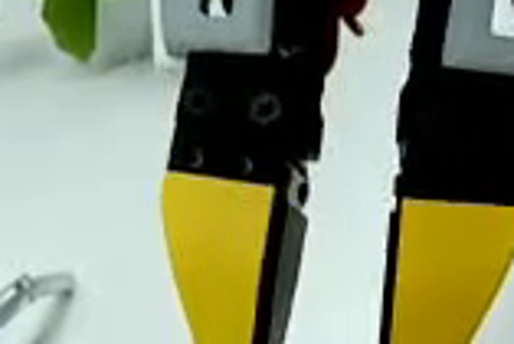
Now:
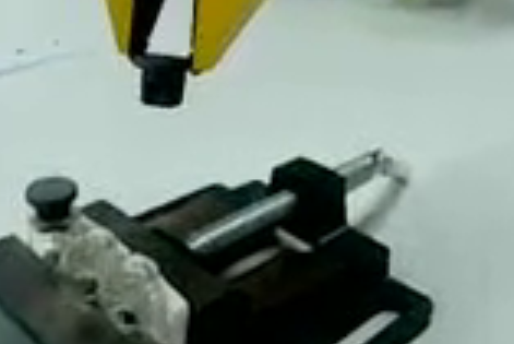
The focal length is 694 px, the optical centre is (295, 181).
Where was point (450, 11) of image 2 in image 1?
[131, 69]
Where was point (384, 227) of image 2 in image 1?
out of view
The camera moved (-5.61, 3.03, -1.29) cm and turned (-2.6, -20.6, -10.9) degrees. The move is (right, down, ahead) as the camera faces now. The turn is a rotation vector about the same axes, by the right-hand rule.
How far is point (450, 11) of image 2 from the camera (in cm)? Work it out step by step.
In image 1: (131, 69)
Lens distortion: too large to triangulate
Estimated depth ≈ 77.1 cm
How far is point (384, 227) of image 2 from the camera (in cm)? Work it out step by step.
In image 1: out of view, so can't triangulate
Estimated depth ≈ 34.4 cm
